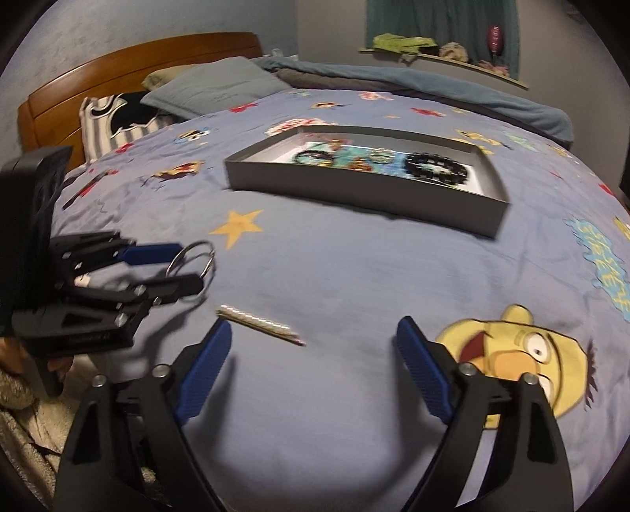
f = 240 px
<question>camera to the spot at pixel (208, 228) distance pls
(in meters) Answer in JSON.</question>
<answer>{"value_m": 0.219}</answer>
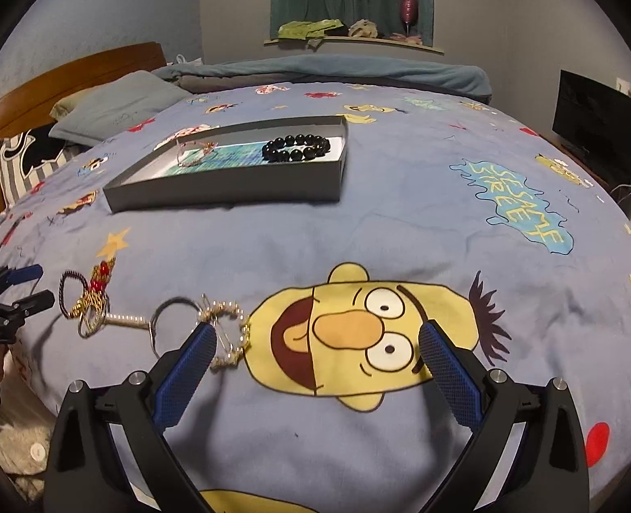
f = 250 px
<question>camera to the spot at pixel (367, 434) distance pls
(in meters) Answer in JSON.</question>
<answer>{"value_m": 0.092}</answer>
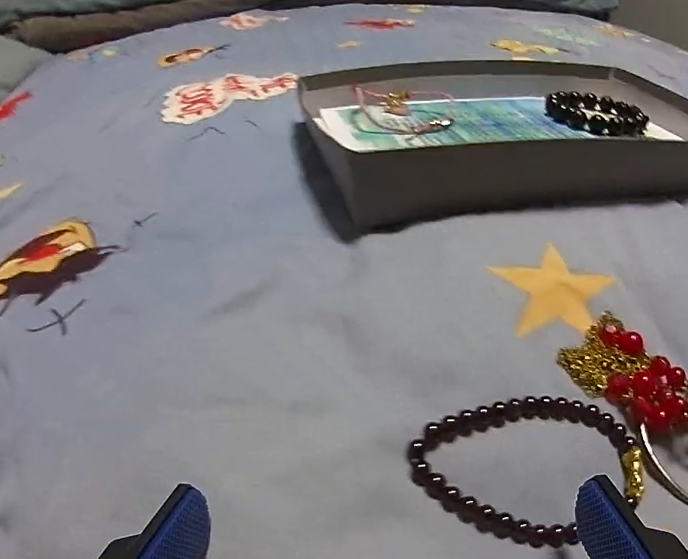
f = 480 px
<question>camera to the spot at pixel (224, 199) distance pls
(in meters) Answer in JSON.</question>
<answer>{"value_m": 0.255}</answer>
